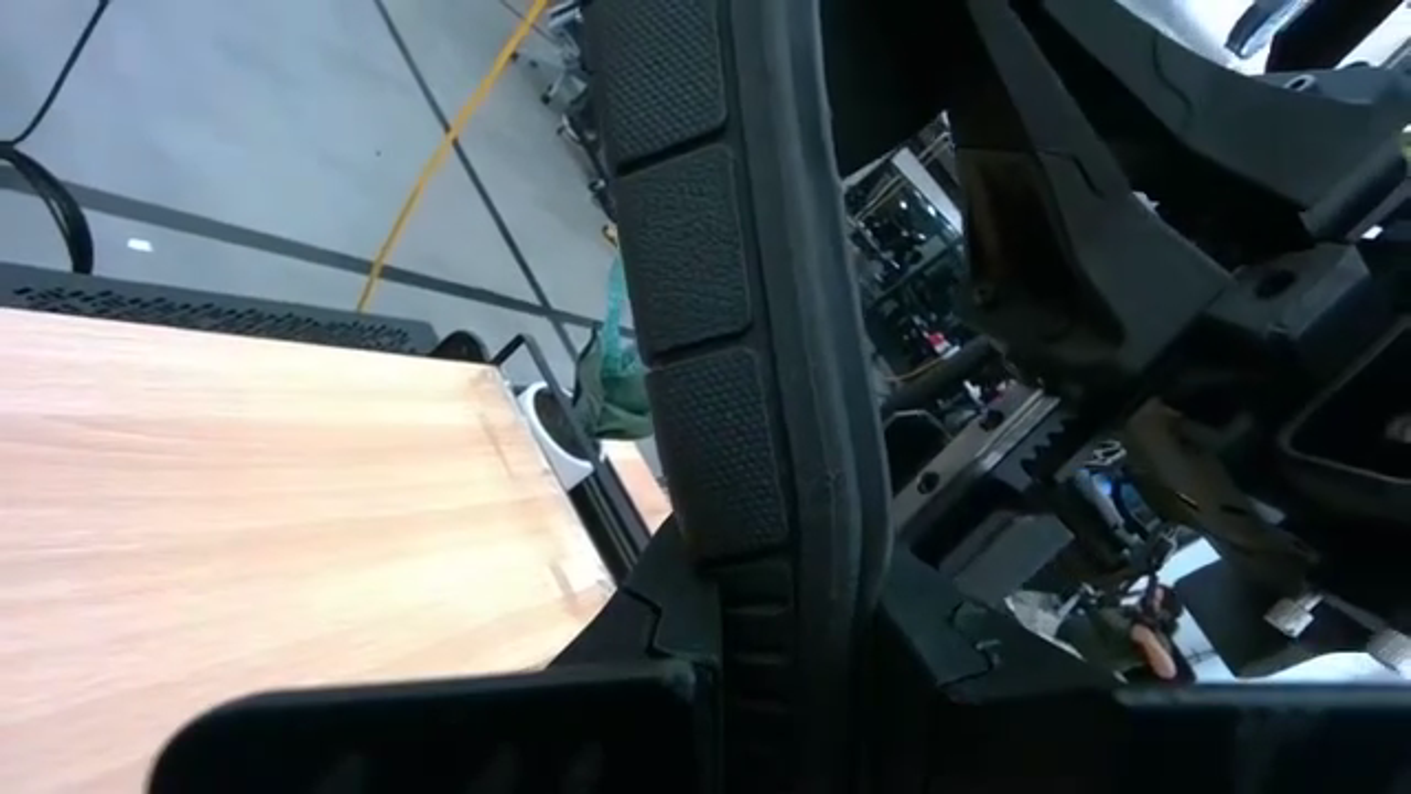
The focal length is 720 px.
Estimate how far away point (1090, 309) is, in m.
0.141
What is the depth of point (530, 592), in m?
0.380
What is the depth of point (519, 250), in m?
3.121
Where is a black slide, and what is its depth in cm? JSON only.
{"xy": [708, 65], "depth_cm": 7.6}
